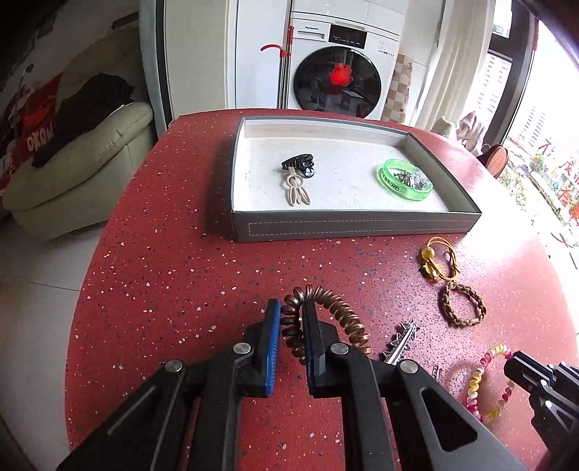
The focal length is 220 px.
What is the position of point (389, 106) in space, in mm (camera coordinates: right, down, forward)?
(610, -882, 1098)

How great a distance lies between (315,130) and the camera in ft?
1.03

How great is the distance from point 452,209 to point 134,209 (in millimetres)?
408

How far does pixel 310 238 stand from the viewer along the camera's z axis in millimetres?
199

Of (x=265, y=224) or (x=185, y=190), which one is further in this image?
(x=185, y=190)

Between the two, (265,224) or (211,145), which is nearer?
(265,224)

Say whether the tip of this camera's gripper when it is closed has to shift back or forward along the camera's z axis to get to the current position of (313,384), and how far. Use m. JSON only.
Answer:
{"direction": "back", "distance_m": 0.065}

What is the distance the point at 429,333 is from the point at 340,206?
150 mm

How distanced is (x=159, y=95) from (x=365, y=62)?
1037 mm

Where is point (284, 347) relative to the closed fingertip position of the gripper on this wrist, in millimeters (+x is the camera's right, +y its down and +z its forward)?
(-5, 33, 10)

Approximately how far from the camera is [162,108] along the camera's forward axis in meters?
0.74

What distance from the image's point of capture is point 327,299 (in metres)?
0.12

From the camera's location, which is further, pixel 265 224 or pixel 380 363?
pixel 265 224

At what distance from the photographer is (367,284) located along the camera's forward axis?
176 mm

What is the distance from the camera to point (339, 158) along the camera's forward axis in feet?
0.94

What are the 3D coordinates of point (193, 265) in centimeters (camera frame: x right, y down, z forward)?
(-8.3, 1.5, 17.4)

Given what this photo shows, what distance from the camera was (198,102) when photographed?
75.1 cm

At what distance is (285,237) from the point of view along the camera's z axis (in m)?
0.19

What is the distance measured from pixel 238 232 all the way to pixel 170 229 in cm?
7.8

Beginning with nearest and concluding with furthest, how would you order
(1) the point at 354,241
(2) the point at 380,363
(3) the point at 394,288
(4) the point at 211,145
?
1. (2) the point at 380,363
2. (3) the point at 394,288
3. (1) the point at 354,241
4. (4) the point at 211,145

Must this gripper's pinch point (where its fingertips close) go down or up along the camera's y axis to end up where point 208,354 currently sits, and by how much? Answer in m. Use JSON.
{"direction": "down", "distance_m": 0.038}

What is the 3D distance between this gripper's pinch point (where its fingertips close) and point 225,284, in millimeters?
63

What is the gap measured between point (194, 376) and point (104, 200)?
3.199ft

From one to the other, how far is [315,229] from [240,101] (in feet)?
3.97

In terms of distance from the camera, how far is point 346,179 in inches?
10.04

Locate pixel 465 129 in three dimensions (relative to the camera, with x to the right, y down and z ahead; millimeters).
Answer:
(742, -503, 635)

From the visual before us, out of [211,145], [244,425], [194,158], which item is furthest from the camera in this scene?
[211,145]
